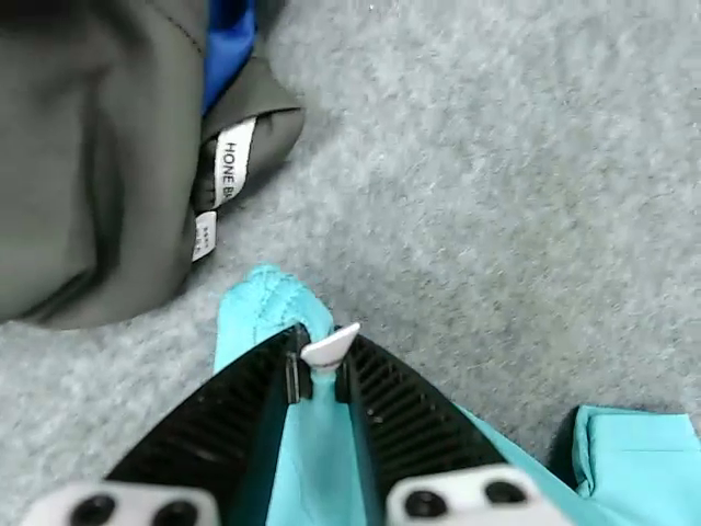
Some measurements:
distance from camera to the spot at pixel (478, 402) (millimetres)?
215mm
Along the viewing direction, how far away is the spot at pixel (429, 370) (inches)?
8.3in
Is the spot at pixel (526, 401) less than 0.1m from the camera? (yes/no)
no
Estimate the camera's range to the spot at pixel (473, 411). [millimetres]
216mm
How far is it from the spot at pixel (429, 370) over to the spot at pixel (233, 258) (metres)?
0.095m
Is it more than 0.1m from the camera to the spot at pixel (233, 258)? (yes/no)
yes
